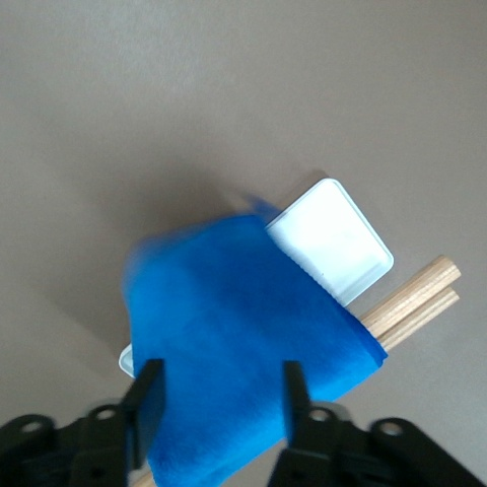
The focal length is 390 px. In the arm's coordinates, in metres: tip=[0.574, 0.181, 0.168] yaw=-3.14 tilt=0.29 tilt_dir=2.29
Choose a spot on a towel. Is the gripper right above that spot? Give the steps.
Towel: at (221, 304)
Spot straight below the gripper: (216, 372)
Offset right in the picture ~ 0.008 m
Offset up in the picture ~ 0.017 m
Picture right, in the arm's axes = (cos(yaw), sin(yaw)) = (cos(-3.14), sin(-3.14)) = (-1.000, -0.002)
Picture up, in the arm's axes = (-sin(yaw), cos(yaw)) = (0.002, -1.000)
Move = offset right * picture right + offset up * picture up = 0.008 * (-1.000, -0.002) + 0.017 * (0.002, -1.000) = (-0.008, -0.017) m
Target = tip + move = (0.574, 0.181) + (-0.008, -0.017) = (0.566, 0.164) m
Distance to move = sqrt((-0.008)**2 + (-0.017)**2) = 0.019 m
Lined up (within 0.02 m)? 0.019 < 0.02, so yes
